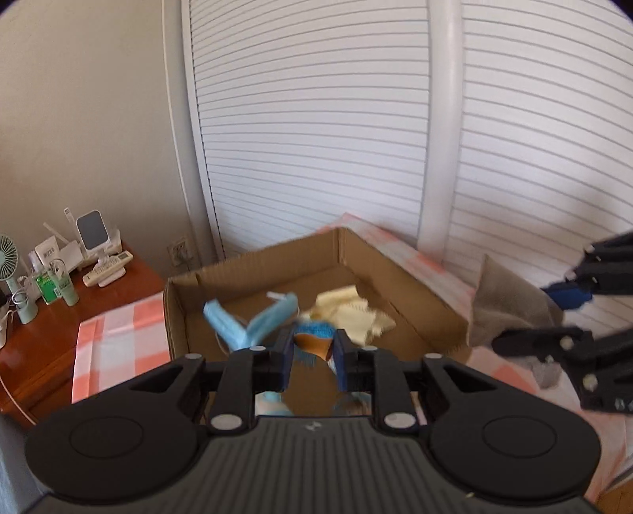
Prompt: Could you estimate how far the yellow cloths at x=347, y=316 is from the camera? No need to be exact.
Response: Approximately 32 centimetres.

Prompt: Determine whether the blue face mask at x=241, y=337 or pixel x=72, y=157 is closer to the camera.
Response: The blue face mask at x=241, y=337.

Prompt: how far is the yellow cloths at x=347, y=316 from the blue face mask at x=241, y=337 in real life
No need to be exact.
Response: Approximately 12 centimetres.

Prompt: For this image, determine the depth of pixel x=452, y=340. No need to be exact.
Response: Approximately 26 centimetres.

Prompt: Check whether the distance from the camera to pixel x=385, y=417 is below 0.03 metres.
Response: No.

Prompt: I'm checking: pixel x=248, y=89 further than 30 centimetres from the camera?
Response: Yes.

